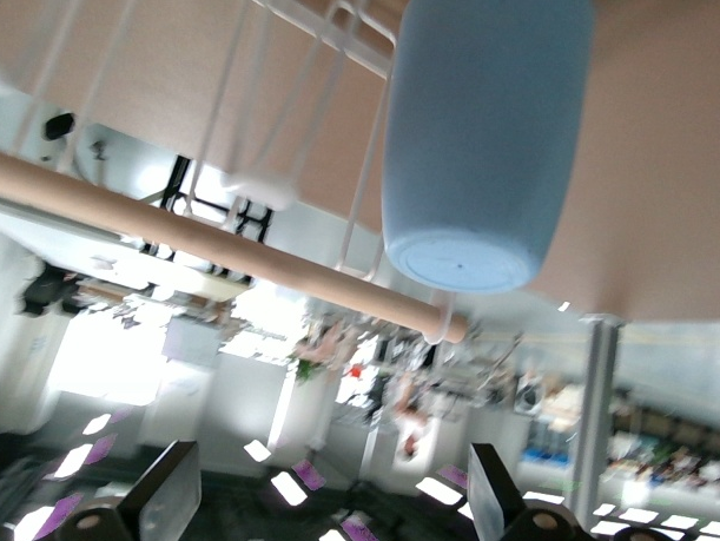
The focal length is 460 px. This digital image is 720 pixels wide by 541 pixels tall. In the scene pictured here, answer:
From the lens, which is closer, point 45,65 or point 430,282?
point 430,282

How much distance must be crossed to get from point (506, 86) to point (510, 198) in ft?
0.135

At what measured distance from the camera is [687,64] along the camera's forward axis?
23.6cm

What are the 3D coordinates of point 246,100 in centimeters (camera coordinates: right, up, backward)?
(-9.5, 14.2, -38.5)

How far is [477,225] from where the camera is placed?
0.156m

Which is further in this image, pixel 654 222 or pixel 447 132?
pixel 654 222

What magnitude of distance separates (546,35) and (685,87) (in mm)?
141

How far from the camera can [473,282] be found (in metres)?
0.181

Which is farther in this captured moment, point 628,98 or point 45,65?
point 45,65

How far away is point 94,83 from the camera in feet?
1.372

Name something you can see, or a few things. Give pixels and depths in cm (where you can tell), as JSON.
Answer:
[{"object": "light-blue cup", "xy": [480, 145], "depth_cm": 16.0}, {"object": "white wire rack", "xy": [362, 189]}]

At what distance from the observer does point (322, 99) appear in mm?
355

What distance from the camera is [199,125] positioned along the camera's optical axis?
0.453 m

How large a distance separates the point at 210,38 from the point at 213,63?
0.029 metres

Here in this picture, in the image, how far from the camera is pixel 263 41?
0.306 metres

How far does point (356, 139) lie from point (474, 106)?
25.2cm

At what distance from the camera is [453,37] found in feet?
0.571

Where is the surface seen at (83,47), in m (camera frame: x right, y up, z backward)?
(-0.221, 0.178, -0.367)
